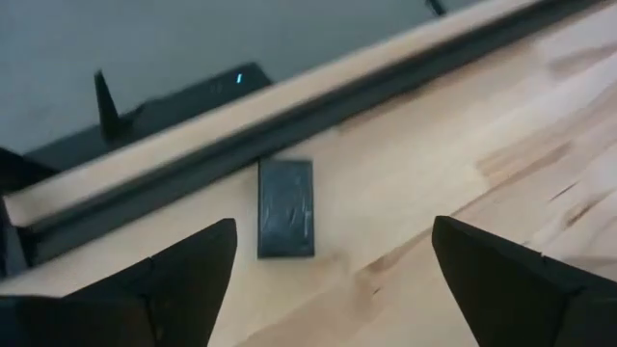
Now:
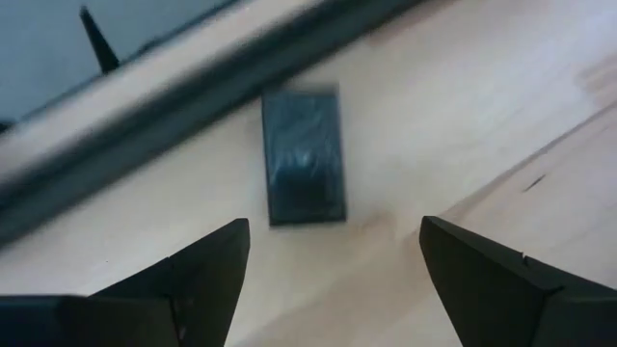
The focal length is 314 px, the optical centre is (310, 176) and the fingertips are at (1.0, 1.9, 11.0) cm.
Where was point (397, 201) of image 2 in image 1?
[351, 244]
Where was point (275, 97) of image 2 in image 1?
[268, 163]
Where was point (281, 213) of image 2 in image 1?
[266, 248]
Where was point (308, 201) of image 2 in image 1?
[288, 240]
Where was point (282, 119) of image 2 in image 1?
[272, 179]
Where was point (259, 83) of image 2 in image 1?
[257, 152]
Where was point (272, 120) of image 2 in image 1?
[265, 179]
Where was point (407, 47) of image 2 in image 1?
[363, 136]
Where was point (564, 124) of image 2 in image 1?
[467, 197]
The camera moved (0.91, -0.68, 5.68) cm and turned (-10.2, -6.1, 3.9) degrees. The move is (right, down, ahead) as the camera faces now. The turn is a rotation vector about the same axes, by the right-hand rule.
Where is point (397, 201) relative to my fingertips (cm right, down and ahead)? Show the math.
Same point in image 1: (351, 244)
Lens distortion: small
With the camera's turn undone = (351, 244) rotated by (10.2, 6.1, -3.9) degrees = (387, 184)
Shift in y = 184 - 201 = -17 px
Pixels from centre = 184 - 176 = 8 px
Depth = (focal length · move down - pixels from centre · move ahead) / shift = (314 · (-0.68) - 8 · 5.68) / (-17) = (-213.52 - 45.44) / (-17) = -258.96 / (-17) = 15.2 cm
Right of the camera = (x - centre x) · depth / focal length = (397 - 310) · 15.2 / 314 = 4.2 cm
Down from the camera = (y - centre y) · depth / focal length = (201 - 176) · 15.2 / 314 = 1.2 cm
From the fingertips = (right, down, depth) - fingertips = (4.2, 1.2, 15.2) - (1.0, 1.9, 11.0) = (3.2, -0.7, 4.2) cm
Would closing now pinch that exact spot? no
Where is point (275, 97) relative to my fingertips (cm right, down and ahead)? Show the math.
Same point in image 1: (268, 163)
Lens distortion: small
With the camera's turn undone = (268, 163) rotated by (10.2, 6.1, -3.9) degrees = (298, 108)
Shift in x = 298 - 275 = 23 px
Pixels from centre = 298 - 310 = -12 px
Depth = (focal length · move right - pixels from centre · move ahead) / shift = (314 · 0.91 - (-12) · 5.68) / 23 = (285.74 - (-68.16)) / 23 = 353.9 / 23 = 15.4 cm
Right of the camera = (x - centre x) · depth / focal length = (275 - 310) · 15.4 / 314 = -1.7 cm
Down from the camera = (y - centre y) · depth / focal length = (97 - 176) · 15.4 / 314 = -3.9 cm
From the fingertips = (right, down, depth) - fingertips = (-1.7, -3.9, 15.4) - (1.0, 1.9, 11.0) = (-2.7, -5.8, 4.4) cm
Would closing now pinch that exact spot? no
